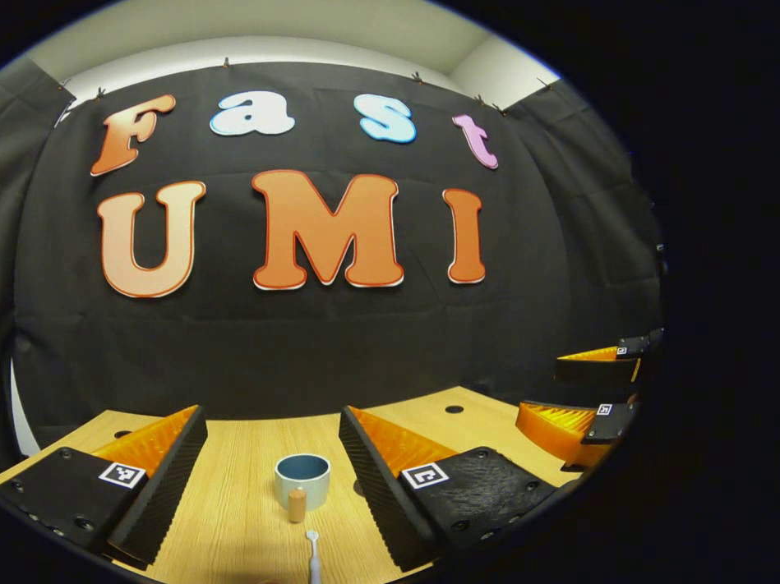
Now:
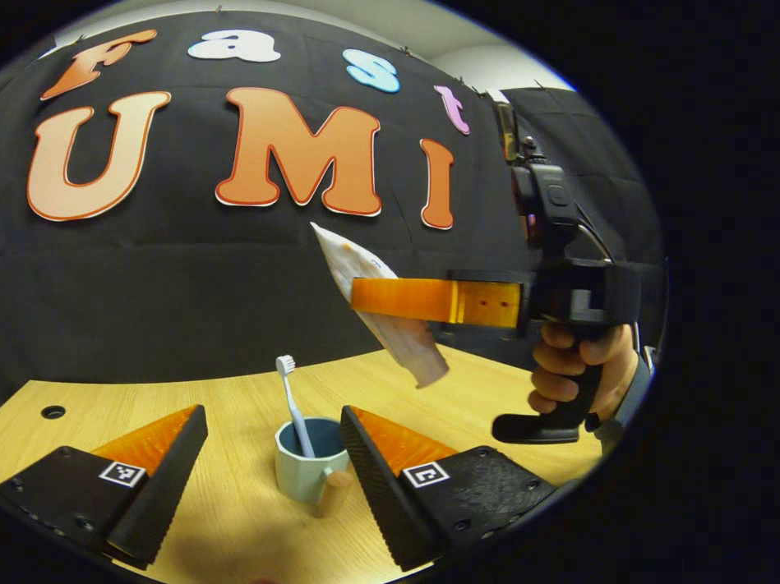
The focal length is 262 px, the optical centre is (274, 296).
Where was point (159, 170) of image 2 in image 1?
[205, 257]
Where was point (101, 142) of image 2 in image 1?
[156, 230]
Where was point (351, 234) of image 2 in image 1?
[376, 303]
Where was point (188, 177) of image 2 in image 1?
[230, 263]
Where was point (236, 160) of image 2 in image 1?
[267, 249]
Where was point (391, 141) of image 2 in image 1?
[411, 200]
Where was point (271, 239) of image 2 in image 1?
[303, 312]
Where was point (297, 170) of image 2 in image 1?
[320, 252]
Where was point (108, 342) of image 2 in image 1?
[175, 389]
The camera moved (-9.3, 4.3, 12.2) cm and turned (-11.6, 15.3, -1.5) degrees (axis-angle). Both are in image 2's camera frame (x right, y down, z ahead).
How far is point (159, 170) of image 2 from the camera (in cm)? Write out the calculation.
Same point in image 1: (205, 257)
Lens distortion: too large to triangulate
Estimated depth ≈ 40.8 cm
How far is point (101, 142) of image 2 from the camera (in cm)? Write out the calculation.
Same point in image 1: (156, 230)
Lens distortion: too large to triangulate
Estimated depth ≈ 34.8 cm
